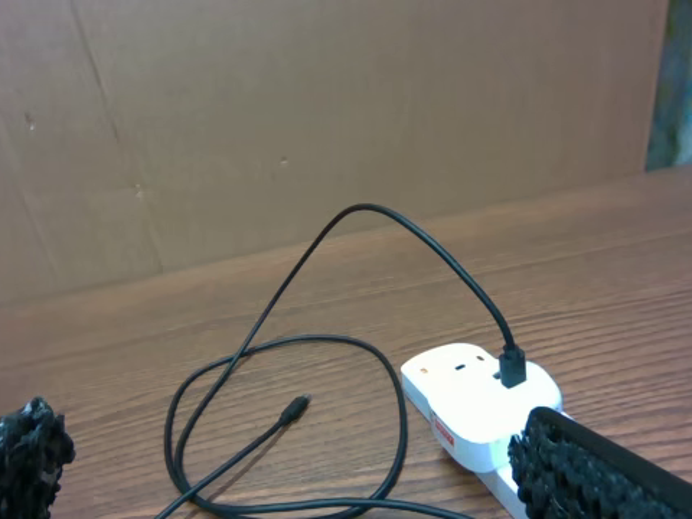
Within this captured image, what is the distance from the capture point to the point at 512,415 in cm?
25.5

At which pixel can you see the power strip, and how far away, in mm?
(475, 404), 266 mm

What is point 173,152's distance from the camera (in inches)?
22.26

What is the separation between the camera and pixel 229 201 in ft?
1.970

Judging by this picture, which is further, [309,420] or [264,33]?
[264,33]

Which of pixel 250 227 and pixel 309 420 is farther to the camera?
pixel 250 227

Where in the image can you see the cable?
[296,270]

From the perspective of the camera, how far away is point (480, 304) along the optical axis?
444 millimetres

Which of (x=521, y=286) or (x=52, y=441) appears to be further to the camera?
(x=521, y=286)

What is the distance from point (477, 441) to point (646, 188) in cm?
50.8

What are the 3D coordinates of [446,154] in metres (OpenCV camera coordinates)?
(0.126, -0.134, 0.616)

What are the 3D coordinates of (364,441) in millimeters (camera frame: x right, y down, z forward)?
(11, 124, 320)

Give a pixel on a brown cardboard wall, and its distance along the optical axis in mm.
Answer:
(199, 130), 560 mm

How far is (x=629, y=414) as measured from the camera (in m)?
0.313

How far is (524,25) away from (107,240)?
0.582 metres

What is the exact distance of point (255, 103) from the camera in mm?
557

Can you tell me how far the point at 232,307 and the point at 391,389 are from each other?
0.221 meters

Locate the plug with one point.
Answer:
(512,369)

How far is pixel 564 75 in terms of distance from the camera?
1.960 ft

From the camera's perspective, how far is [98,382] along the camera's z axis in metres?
0.421
